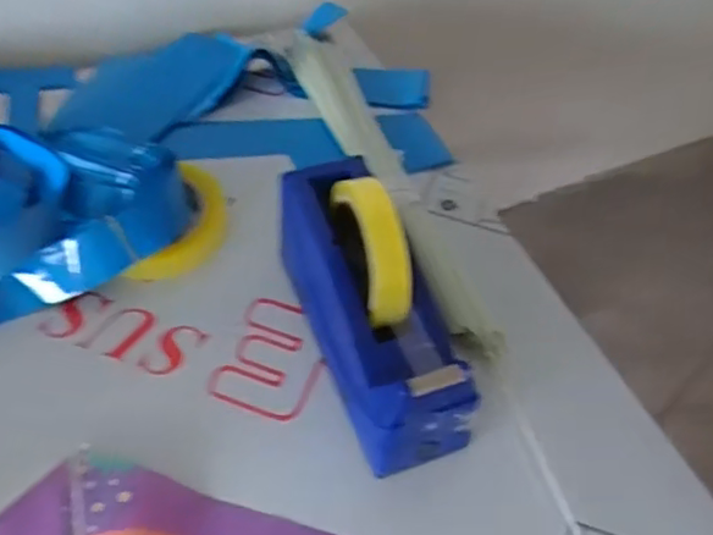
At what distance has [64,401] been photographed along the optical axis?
19.83 inches

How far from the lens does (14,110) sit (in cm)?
67.4

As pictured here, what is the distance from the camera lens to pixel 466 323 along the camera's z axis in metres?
0.547

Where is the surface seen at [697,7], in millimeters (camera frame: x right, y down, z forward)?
(617, -469, 1337)

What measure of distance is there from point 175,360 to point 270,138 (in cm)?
25.3

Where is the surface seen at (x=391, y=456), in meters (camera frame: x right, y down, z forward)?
(0.022, 0.118, 0.463)

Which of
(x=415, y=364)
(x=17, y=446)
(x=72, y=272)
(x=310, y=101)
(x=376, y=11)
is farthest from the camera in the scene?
(x=376, y=11)

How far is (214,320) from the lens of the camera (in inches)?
21.87

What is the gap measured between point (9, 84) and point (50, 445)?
0.385m

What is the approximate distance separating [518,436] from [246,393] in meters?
0.189

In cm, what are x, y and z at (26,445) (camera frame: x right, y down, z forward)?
(-21.6, 11.6, 48.4)

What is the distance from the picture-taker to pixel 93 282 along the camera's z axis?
0.558 meters

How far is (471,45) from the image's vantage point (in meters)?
1.411

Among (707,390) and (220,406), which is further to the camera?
(707,390)

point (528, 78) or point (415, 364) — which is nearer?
point (415, 364)

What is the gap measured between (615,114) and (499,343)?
39.83 inches

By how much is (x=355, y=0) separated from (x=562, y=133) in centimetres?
46.8

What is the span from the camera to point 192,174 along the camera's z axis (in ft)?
1.990

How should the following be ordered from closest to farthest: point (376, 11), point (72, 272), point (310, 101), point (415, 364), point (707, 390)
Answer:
point (415, 364) → point (72, 272) → point (310, 101) → point (707, 390) → point (376, 11)

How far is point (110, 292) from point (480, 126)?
102.6 cm

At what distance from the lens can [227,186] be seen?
651 mm

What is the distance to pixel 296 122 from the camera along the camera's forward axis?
70.3 centimetres

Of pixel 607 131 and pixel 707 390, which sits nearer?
pixel 707 390
